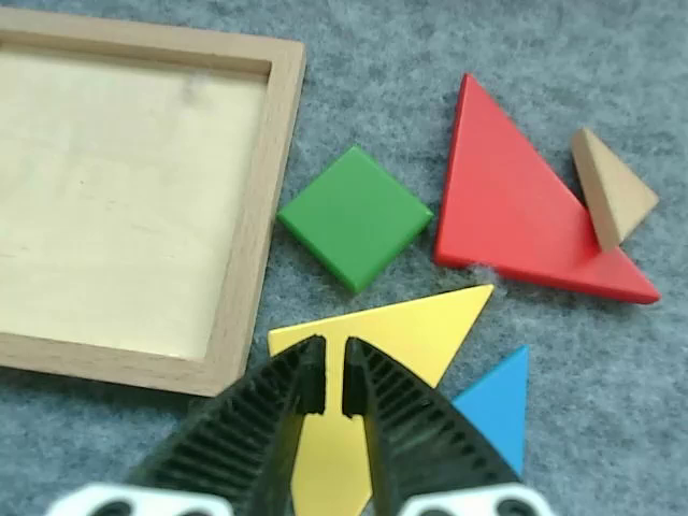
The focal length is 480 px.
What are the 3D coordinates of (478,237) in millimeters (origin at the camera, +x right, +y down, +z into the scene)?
(37, -6, 146)

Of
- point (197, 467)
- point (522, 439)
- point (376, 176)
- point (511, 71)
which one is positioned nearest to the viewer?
point (197, 467)

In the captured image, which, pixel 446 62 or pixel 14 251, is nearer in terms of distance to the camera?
pixel 14 251

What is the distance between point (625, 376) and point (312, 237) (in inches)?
3.99

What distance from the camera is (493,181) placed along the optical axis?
152mm

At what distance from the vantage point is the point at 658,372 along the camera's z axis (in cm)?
14.4

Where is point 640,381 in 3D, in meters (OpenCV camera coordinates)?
(0.083, 0.036, 0.143)

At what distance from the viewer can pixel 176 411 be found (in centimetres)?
14.0

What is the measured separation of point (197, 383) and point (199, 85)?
3.97 inches

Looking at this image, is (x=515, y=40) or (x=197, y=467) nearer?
(x=197, y=467)

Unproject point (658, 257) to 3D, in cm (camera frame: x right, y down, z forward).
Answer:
(9.5, 0.0, 15.4)

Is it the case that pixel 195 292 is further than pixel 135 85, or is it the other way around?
pixel 135 85

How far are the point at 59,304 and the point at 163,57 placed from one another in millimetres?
89

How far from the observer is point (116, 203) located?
15.6 cm

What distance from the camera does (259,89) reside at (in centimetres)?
16.6

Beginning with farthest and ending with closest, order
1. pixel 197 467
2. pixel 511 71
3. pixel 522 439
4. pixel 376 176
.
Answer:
pixel 511 71 > pixel 376 176 > pixel 522 439 > pixel 197 467

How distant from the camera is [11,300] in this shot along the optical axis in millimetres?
147

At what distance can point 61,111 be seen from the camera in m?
0.165

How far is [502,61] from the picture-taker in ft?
0.572

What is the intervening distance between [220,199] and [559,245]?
0.348 feet

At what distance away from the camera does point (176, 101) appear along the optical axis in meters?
0.166

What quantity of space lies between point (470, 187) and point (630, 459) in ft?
0.296

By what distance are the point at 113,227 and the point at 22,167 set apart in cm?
3.9
